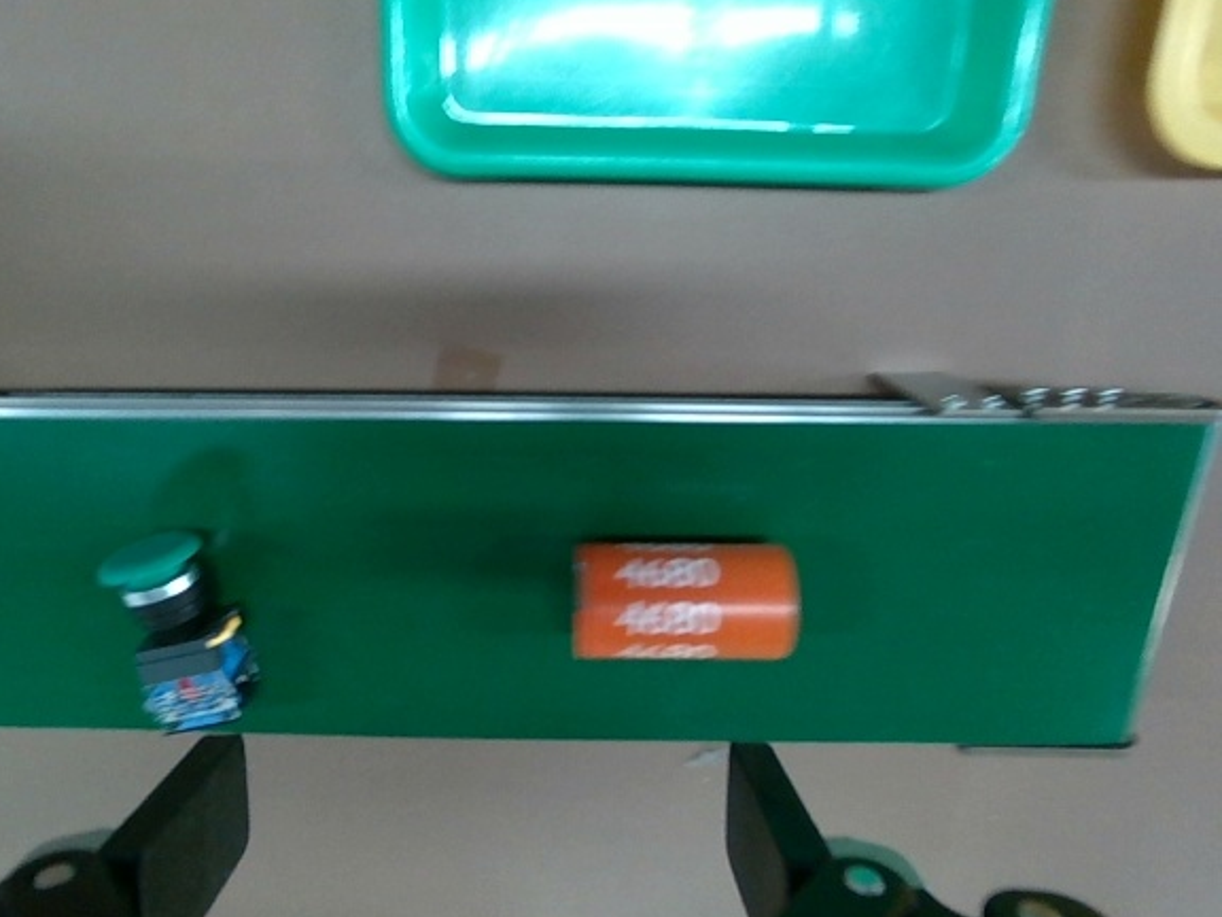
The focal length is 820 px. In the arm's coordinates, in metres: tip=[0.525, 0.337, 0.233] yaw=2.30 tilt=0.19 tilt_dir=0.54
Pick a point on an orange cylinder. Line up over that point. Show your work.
Orange cylinder: pixel (696, 599)
Spot straight below the gripper: (531, 485)
Gap right in the image ≈ 0.060 m
Gap up in the image ≈ -0.028 m
Image right, in the arm's axes = (cos(yaw), sin(yaw)) = (cos(2.30), sin(2.30)) = (-0.666, 0.746)
Image up, in the arm's axes = (-sin(yaw), cos(yaw)) = (-0.746, -0.666)
Move = gap right × image right + gap up × image up = 0.060 × (-0.666, 0.746) + (-0.028) × (-0.746, -0.666) = (-0.019, 0.063) m
New position = tip + move = (0.525, 0.337) + (-0.019, 0.063) = (0.506, 0.400) m
Distance to move = √((-0.019)² + 0.063²) = 0.066 m
Already lined up (within 0.02 m)? 0.066 ≥ 0.02, so no
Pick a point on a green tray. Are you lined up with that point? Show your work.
Green tray: pixel (597, 66)
Spot straight below the gripper: (531, 485)
Gap right in the image ≈ 0.028 m
Gap up in the image ≈ 0.160 m
Image right, in the arm's axes = (cos(yaw), sin(yaw)) = (cos(2.30), sin(2.30)) = (-0.666, 0.746)
Image up, in the arm's axes = (-sin(yaw), cos(yaw)) = (-0.746, -0.666)
Move = gap right × image right + gap up × image up = 0.028 × (-0.666, 0.746) + 0.160 × (-0.746, -0.666) = (-0.138, -0.086) m
New position = tip + move = (0.525, 0.337) + (-0.138, -0.086) = (0.387, 0.251) m
Distance to move = √((-0.138)² + (-0.086)²) = 0.163 m
Lined up (within 0.02 m)? 0.163 ≥ 0.02, so no
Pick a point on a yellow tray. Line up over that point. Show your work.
Yellow tray: pixel (1186, 62)
Spot straight below the gripper: (531, 485)
Gap right in the image ≈ 0.248 m
Gap up in the image ≈ 0.153 m
Image right, in the arm's axes = (cos(yaw), sin(yaw)) = (cos(2.30), sin(2.30)) = (-0.666, 0.746)
Image up, in the arm's axes = (-sin(yaw), cos(yaw)) = (-0.746, -0.666)
Move = gap right × image right + gap up × image up = 0.248 × (-0.666, 0.746) + 0.153 × (-0.746, -0.666) = (-0.279, 0.083) m
New position = tip + move = (0.525, 0.337) + (-0.279, 0.083) = (0.246, 0.420) m
Distance to move = √((-0.279)² + 0.083²) = 0.291 m
Already lined up (within 0.02 m)? 0.291 ≥ 0.02, so no
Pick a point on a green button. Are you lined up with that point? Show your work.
Green button: pixel (153, 561)
Spot straight below the gripper: (531, 485)
Gap right in the image ≈ -0.149 m
Gap up in the image ≈ -0.025 m
Image right, in the arm's axes = (cos(yaw), sin(yaw)) = (cos(2.30), sin(2.30)) = (-0.666, 0.746)
Image up, in the arm's axes = (-sin(yaw), cos(yaw)) = (-0.746, -0.666)
Move = gap right × image right + gap up × image up = -0.149 × (-0.666, 0.746) + (-0.025) × (-0.746, -0.666) = (0.118, -0.095) m
New position = tip + move = (0.525, 0.337) + (0.118, -0.095) = (0.643, 0.242) m
Distance to move = √(0.118² + (-0.095)²) = 0.151 m
Lined up (within 0.02 m)? 0.151 ≥ 0.02, so no
